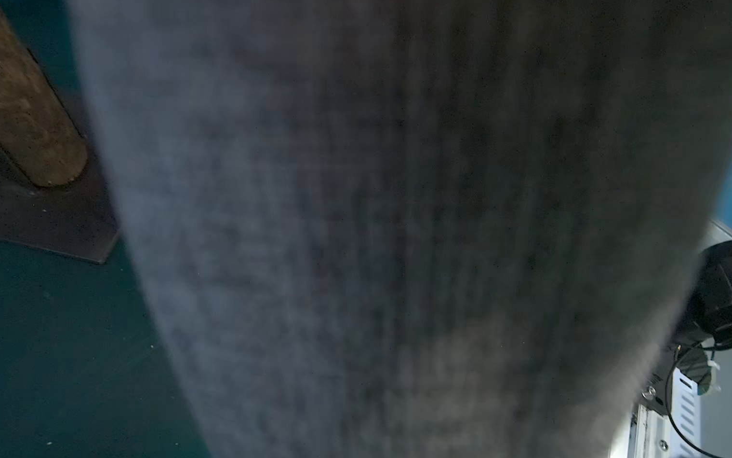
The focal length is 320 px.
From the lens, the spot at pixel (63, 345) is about 23.8 cm away.
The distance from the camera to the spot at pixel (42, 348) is 23.5 cm.
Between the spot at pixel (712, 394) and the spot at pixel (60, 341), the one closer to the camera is the spot at pixel (60, 341).
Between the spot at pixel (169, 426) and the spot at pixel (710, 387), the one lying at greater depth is the spot at pixel (710, 387).
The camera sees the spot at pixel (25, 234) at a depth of 26.4 cm.
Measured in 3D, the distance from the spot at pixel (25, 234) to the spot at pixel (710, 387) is 68.8 cm.
